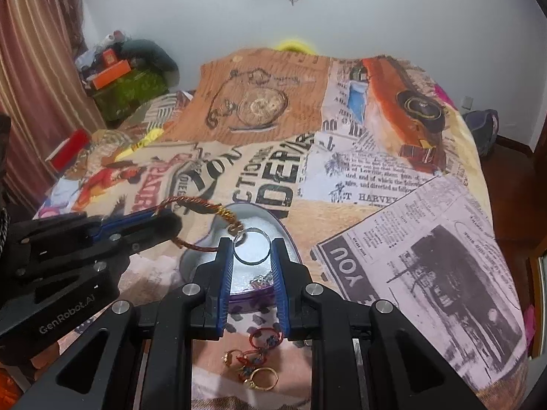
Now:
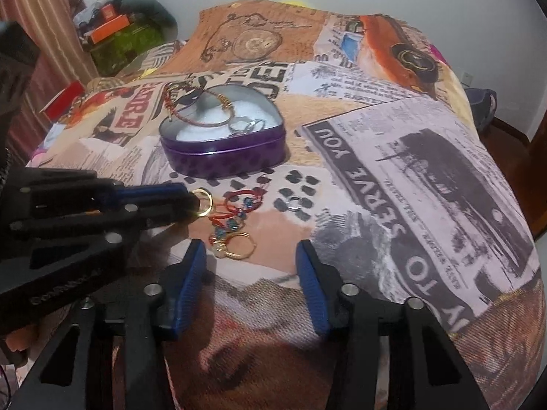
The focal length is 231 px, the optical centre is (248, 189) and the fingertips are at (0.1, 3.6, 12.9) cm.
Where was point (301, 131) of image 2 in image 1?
[316, 252]
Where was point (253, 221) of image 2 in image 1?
[275, 357]
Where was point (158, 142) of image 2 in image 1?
[176, 267]
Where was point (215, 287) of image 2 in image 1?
out of view
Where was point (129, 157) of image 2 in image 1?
[150, 281]
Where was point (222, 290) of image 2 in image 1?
out of view
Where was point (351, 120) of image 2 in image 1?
[365, 231]
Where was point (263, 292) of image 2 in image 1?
out of view
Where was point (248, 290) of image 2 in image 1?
out of view
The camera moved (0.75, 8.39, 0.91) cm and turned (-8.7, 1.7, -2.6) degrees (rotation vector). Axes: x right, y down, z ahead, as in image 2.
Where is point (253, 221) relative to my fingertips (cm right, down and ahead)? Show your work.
In image 1: (275, 357)
Lens distortion: too large to triangulate
Depth ≈ 14.7 cm
Right of the camera = (x - centre x) · depth / focal length = (253 - 248) · 14.7 / 231 = 0.3 cm
Down from the camera = (y - centre y) · depth / focal length = (221 - 189) · 14.7 / 231 = 2.0 cm
From the fingertips = (right, down, depth) - fingertips = (0.3, 2.0, 14.7) - (0.1, 3.6, 12.9) = (0.2, -1.6, 1.8) cm
Would the fingertips close on that exact spot? no
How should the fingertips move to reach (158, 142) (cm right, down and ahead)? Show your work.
In image 1: (176, 267)
Lens distortion: too large to triangulate
Depth ≈ 20.8 cm
Right of the camera ≈ -8.7 cm
Down from the camera ≈ -4.6 cm
From the fingertips = (right, down, depth) - fingertips = (-8.7, -4.6, 20.8) - (0.1, 3.6, 12.9) = (-8.8, -8.2, 7.9) cm
Would the fingertips close on that exact spot? no
